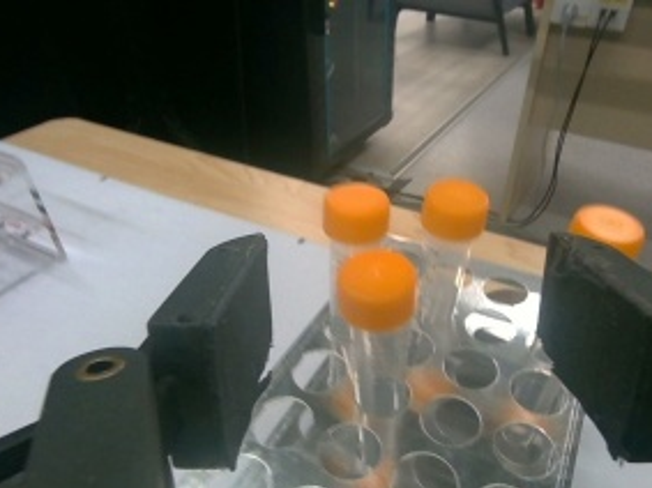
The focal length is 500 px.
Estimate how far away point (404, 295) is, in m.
0.124
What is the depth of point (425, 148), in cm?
204.9
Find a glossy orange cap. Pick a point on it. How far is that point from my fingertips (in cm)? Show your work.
Where the fingertips would meet: pixel (410, 305), depth ≈ 11.2 cm
Glossy orange cap: pixel (355, 201), depth ≈ 15.6 cm
Forward = object depth − fingertip depth = 15.6 − 11.2 = 4.4 cm
Right of the fingertips ≈ -1.3 cm
Down from the fingertips ≈ -3.0 cm
Total distance = √(forward² + right² + down²) = √(4.4² + (-1.3)² + (-3.0)²) = 5.5 cm
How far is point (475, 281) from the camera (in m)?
0.212
